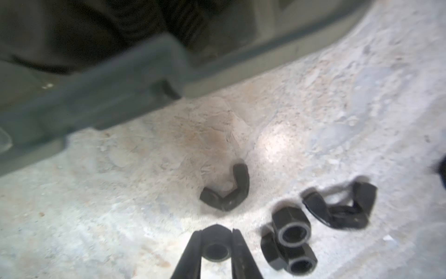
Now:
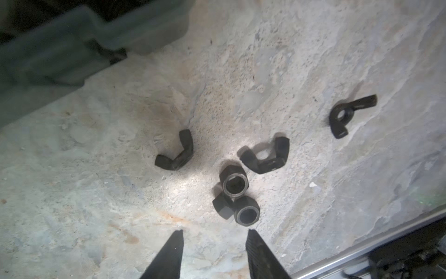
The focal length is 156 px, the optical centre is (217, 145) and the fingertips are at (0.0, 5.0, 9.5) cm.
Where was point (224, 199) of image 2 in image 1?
[276, 246]
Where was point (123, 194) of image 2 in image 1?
[159, 222]
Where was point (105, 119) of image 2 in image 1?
[148, 144]
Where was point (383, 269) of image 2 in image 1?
out of view
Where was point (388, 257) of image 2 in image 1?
out of view
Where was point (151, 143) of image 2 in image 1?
[197, 174]
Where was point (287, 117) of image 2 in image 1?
[379, 158]
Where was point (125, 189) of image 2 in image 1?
[162, 217]
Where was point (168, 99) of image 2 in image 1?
[225, 127]
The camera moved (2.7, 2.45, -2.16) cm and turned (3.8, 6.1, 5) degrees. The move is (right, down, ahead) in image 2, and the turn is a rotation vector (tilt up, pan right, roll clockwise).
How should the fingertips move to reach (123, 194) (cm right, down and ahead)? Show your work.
Match in image 1: (159, 222)
Lens distortion: small
With the camera's turn undone = (159, 222) rotated by (-3.8, -6.1, -5) degrees = (145, 245)
Shift in y = 245 - 194 = 51 px
Pixels from centre = 245 - 145 = 100 px
Depth = (focal length * move down - pixels from centre * move ahead) / shift = (156 * 2.45 - 100 * (-2.16)) / 51 = (382.2 - (-216)) / 51 = 598.2 / 51 = 11.7 cm
Right of the camera ≈ -7.0 cm
Down from the camera ≈ 3.4 cm
From the fingertips = (right, down, depth) - fingertips = (-7.0, 3.4, 11.7) - (0.0, 5.0, 9.5) = (-7.0, -1.6, 2.2) cm
If I closed now, would that point be between the fingertips? no
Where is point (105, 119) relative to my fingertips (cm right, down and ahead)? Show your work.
Match in image 1: (148, 144)
Lens distortion: small
With the camera's turn undone = (148, 144) rotated by (-3.8, -6.1, -5) degrees = (127, 162)
Shift in y = 162 - 119 = 43 px
Pixels from centre = 162 - 145 = 17 px
Depth = (focal length * move down - pixels from centre * move ahead) / shift = (156 * 2.45 - 17 * (-2.16)) / 43 = (382.2 - (-36.72)) / 43 = 418.92 / 43 = 9.7 cm
Right of the camera = (x - centre x) * depth / focal length = (105 - 217) * 9.7 / 156 = -7.0 cm
Down from the camera = (y - centre y) * depth / focal length = (119 - 145) * 9.7 / 156 = -1.6 cm
From the fingertips = (right, down, depth) - fingertips = (-7.0, -1.6, 9.7) - (0.0, 5.0, 9.5) = (-7.0, -6.6, 0.2) cm
If I closed now, would that point be between the fingertips? no
